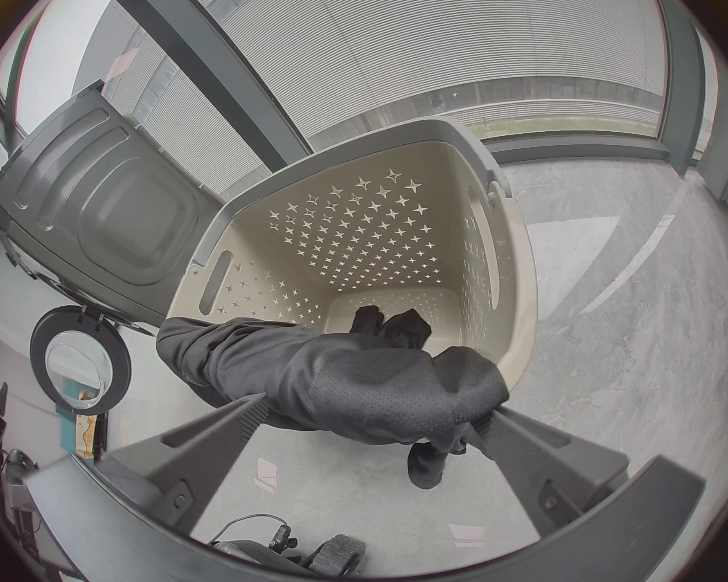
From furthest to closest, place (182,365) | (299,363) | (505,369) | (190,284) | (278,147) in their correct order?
(278,147), (190,284), (182,365), (299,363), (505,369)

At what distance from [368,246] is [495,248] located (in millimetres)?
262

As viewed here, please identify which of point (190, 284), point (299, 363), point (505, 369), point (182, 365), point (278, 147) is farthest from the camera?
point (278, 147)

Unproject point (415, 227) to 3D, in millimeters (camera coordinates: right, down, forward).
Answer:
(77, -95, 309)

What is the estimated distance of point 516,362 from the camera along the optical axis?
6.6cm

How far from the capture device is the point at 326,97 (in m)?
0.489

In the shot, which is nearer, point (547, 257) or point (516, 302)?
point (516, 302)

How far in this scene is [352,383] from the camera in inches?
3.66

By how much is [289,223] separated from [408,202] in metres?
0.196

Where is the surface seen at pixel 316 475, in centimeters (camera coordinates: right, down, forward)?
(-10.4, 41.1, 37.5)

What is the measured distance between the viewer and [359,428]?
0.088 meters

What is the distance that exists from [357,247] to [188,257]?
427mm

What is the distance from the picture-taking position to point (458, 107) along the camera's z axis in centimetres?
48.0

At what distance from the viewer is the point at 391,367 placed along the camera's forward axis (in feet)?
0.330

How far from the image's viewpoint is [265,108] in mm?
458

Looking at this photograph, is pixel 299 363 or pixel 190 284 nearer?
pixel 299 363

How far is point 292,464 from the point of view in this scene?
1.328ft

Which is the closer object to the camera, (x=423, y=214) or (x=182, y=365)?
(x=182, y=365)

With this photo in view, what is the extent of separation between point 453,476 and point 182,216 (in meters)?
0.815

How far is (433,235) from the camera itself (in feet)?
1.023

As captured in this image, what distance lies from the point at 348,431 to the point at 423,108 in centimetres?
76.0

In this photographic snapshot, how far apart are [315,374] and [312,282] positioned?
38.0 centimetres

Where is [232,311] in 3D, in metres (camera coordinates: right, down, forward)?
(-0.216, 0.034, 0.314)
